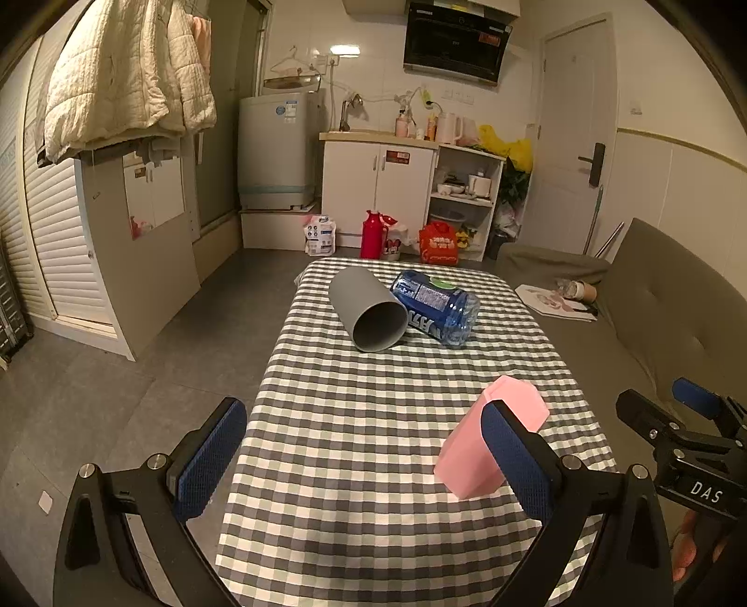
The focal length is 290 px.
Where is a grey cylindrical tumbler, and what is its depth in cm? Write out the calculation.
Position in the image: (374, 319)
Edges: (346, 268), (391, 345)
Apparent size = √((391 - 346)² + (345 - 268)²) = 89 px
Actual size ≈ 11.3 cm
Depth = focal length · actual size / apparent size = 290 · 11.3 / 89 = 36.8 cm
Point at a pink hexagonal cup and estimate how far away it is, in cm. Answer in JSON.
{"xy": [468, 469], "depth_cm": 18.1}
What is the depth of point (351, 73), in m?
1.551
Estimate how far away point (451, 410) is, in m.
0.273
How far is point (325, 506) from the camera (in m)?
0.186
